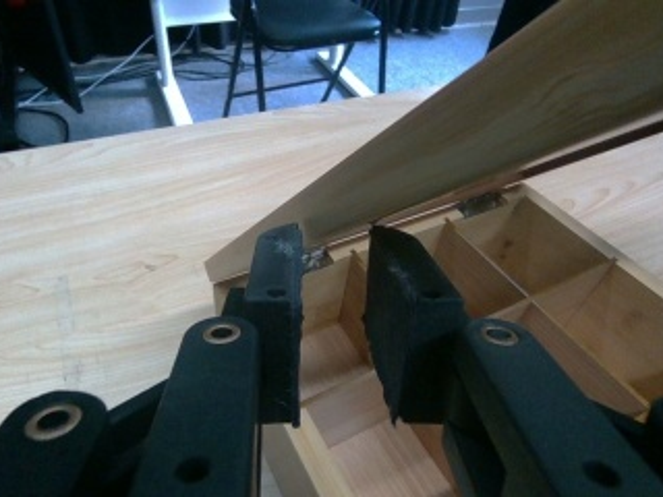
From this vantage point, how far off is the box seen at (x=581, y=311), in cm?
It's about 29.8 centimeters away.
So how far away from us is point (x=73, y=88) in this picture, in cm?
The camera is 132.2 centimeters from point (x=73, y=88).
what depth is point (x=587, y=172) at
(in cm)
The depth is 48.3 centimeters.
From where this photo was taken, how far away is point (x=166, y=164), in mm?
The camera is 422 millimeters from point (x=166, y=164).
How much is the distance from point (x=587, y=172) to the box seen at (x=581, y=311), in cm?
My estimate is 24.3 centimeters.
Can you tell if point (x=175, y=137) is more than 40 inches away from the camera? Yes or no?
no
